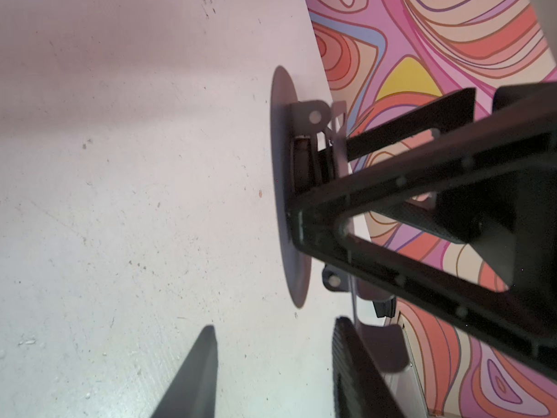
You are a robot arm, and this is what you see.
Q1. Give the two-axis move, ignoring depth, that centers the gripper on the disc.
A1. To point right at the disc, I need to shift 1.0 cm to the right and 1.7 cm up.

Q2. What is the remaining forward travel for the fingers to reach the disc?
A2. In the pointing direction, the distance still to close between the jaws and the disc is 1.5 cm.

